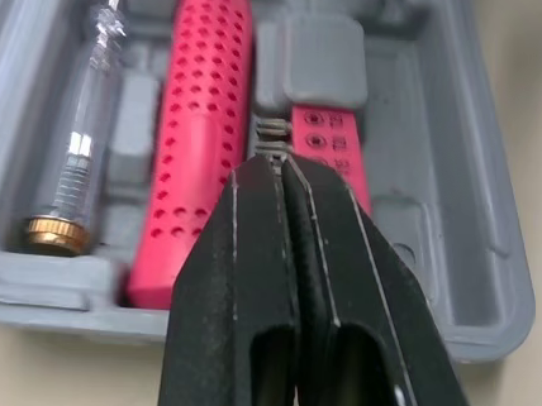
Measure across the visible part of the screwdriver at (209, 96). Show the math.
True size: about 2.1 cm
Opposite edges: (165, 89), (246, 103)
Apparent size = sqrt((246 - 165)^2 + (103 - 89)^2) = 82 px
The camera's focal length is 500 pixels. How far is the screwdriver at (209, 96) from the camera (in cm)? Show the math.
Distance from the camera = focal length * true size / apparent size = 500 * 2.1 / 82 = 12.8 cm
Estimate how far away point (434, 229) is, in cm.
12.7
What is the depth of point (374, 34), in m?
0.157
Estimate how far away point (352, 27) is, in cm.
13.5
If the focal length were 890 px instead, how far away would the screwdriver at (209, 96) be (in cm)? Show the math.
Distance from the camera = focal length * true size / apparent size = 890 * 2.1 / 82 = 22.8 cm
